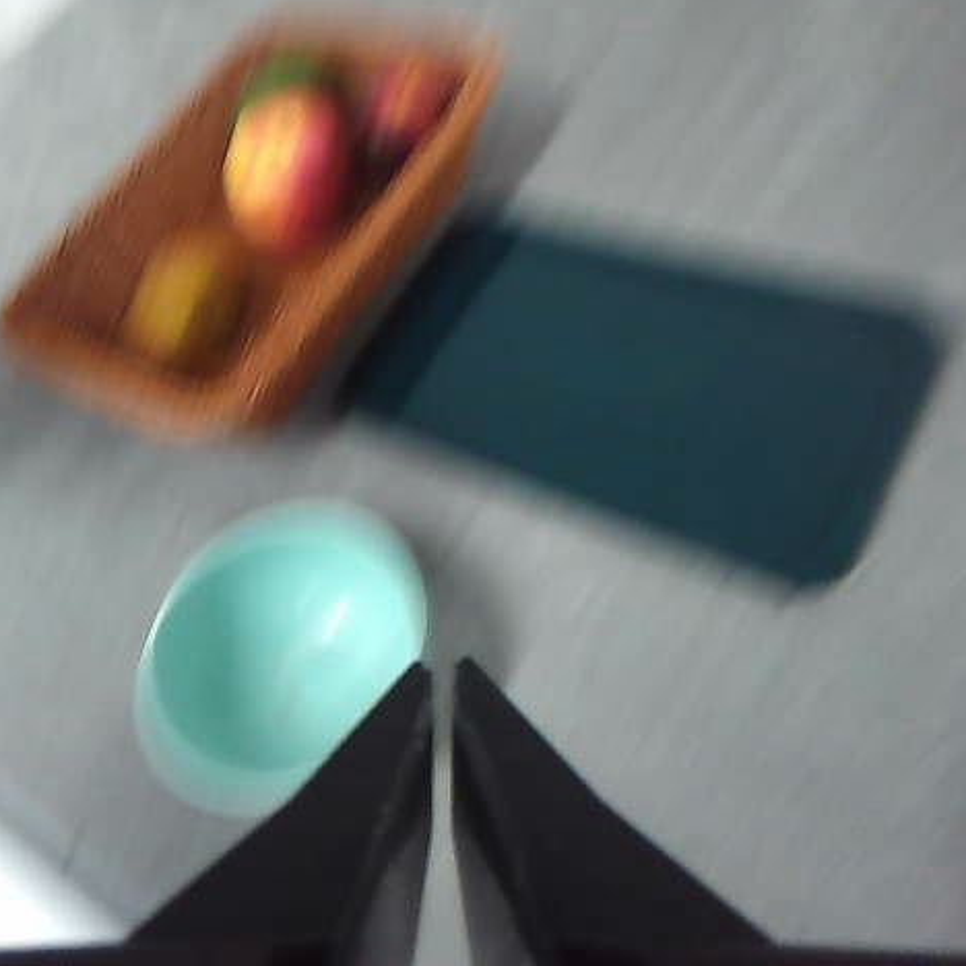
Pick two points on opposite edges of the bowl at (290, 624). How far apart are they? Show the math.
Physical size: about 15.5 cm
Edges: (155, 772), (383, 522)
Size in the image = sqrt((383 - 155)^2 + (772 - 522)^2) = 338 px
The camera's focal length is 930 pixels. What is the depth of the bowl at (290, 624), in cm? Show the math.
Distance from the camera = focal length * physical size / size in the image = 930 * 15.5 / 338 = 42.6 cm
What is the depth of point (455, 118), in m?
0.50
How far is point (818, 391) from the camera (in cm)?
42.7
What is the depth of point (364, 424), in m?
0.49
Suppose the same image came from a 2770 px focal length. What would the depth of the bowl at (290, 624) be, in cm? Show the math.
Distance from the camera = focal length * physical size / size in the image = 2770 * 15.5 / 338 = 127.0 cm
